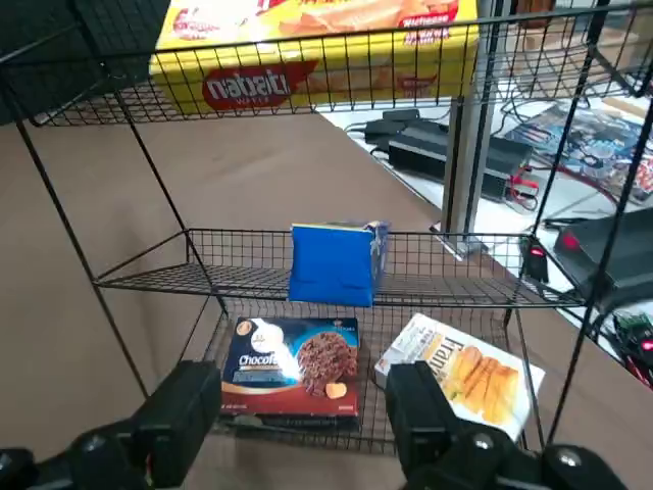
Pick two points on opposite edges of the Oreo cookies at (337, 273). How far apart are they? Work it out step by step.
Physical size ~ 5.3 cm
Endpoints: (336, 304), (339, 225)
Apparent size = sqrt((339 - 336)**2 + (304 - 225)**2) = 79 px
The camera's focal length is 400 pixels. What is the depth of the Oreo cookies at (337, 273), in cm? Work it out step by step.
Distance from the camera = focal length * physical size / apparent size = 400 * 5.3 / 79 = 26.8 cm
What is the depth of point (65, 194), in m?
0.905
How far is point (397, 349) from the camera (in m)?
0.469
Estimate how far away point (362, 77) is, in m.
0.229
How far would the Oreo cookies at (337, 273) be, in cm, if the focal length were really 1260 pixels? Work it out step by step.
Distance from the camera = focal length * physical size / apparent size = 1260 * 5.3 / 79 = 84.5 cm
